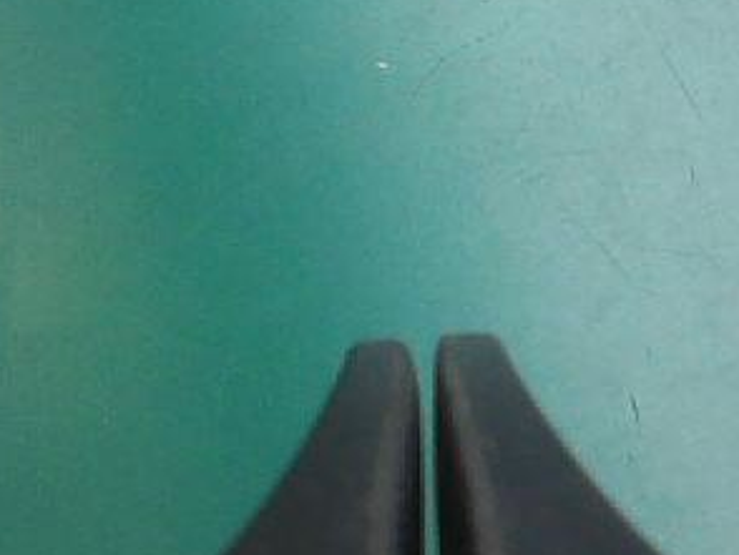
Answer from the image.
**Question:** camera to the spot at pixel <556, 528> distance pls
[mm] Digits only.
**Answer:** 85

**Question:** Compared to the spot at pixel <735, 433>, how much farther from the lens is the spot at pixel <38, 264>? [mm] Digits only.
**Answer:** 53

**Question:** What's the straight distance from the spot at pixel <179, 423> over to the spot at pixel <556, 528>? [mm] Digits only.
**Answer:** 281

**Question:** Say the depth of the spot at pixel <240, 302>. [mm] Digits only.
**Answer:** 365

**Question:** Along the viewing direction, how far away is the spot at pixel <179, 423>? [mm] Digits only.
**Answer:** 357

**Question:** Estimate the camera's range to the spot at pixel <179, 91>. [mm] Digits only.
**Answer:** 392

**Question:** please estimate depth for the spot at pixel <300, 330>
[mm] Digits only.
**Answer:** 359

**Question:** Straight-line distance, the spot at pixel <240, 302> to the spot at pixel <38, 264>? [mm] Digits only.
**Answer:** 65

